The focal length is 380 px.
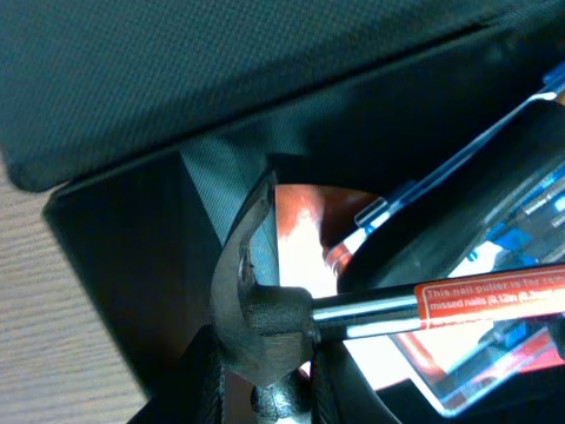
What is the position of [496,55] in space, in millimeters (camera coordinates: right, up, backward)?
(72, 52, -129)

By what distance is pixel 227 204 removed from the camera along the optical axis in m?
0.141

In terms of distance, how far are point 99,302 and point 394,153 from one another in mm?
109

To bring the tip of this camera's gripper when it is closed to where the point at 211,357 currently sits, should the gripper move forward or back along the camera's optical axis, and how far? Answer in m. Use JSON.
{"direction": "back", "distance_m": 0.021}

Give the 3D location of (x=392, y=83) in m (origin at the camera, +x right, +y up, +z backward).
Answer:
(0.038, 0.044, -0.132)

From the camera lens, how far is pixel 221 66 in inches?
2.21

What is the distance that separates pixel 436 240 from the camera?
9.8 cm

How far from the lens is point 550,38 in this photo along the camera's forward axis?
0.416 feet

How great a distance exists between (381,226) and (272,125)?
5.4cm

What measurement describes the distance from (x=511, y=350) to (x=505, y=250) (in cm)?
3.3

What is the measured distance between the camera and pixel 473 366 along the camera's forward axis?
0.130m

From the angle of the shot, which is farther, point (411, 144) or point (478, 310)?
point (411, 144)

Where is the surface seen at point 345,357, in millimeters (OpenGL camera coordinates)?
(12, -29, -76)

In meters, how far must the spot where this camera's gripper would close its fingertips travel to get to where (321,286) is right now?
0.041

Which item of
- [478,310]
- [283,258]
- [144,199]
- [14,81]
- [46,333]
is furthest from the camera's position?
[46,333]

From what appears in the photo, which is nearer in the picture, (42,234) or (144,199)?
(144,199)

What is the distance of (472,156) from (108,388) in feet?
0.592

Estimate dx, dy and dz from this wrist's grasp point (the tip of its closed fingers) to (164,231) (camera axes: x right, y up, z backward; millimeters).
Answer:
(-31, 28, -14)

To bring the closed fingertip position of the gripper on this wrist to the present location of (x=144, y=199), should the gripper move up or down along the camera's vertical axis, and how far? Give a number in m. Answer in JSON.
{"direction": "up", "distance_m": 0.037}

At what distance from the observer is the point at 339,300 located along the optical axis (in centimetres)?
8.4

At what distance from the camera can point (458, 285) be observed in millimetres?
81

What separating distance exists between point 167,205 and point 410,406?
0.141m

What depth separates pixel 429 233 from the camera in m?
0.099

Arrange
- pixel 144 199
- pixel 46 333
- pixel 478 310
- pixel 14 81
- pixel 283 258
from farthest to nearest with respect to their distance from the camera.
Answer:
pixel 46 333 > pixel 283 258 > pixel 144 199 > pixel 478 310 > pixel 14 81

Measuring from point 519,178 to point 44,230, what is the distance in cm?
16.4

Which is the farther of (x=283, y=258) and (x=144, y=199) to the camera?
(x=283, y=258)

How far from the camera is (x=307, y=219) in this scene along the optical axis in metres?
0.130
